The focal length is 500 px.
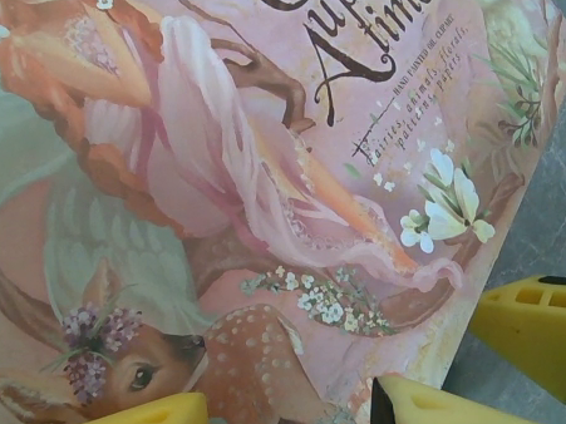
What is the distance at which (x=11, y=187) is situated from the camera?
3.48 inches

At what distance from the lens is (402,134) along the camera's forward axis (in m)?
0.141

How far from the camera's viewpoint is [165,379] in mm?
94

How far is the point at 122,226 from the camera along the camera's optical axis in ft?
0.319

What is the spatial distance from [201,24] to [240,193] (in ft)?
0.139

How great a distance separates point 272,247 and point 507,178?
9.3cm

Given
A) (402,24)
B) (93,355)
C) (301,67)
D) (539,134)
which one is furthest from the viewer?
(539,134)

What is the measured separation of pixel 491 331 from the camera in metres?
0.223

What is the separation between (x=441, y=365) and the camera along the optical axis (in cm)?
13.2

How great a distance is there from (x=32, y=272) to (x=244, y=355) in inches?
1.74

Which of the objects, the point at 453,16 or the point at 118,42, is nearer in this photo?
the point at 118,42

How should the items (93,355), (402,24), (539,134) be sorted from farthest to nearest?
(539,134) > (402,24) > (93,355)

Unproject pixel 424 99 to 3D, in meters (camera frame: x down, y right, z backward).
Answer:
(-0.034, 0.043, -0.150)

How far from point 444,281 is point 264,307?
5.8 cm

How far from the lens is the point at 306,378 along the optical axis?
0.109 meters

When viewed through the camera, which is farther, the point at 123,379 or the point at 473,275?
the point at 473,275

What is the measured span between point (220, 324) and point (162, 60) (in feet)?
0.194

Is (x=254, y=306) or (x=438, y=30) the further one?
(x=438, y=30)

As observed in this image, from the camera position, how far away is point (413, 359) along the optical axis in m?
0.126

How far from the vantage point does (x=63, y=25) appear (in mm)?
101

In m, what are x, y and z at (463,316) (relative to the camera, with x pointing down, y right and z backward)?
(0.030, 0.051, -0.140)

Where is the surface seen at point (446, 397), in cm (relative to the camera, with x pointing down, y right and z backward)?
(3.1, 2.7, -8.1)

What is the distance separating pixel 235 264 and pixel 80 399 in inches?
1.55
